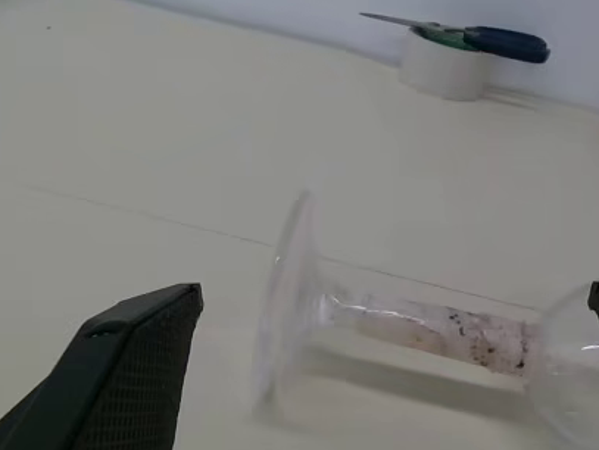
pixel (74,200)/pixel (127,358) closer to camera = Pixel (127,358).
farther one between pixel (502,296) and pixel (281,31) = Pixel (281,31).
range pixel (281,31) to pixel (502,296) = 42.5 cm.
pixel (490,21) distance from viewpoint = 54.9 cm.
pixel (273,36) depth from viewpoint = 59.4 cm.
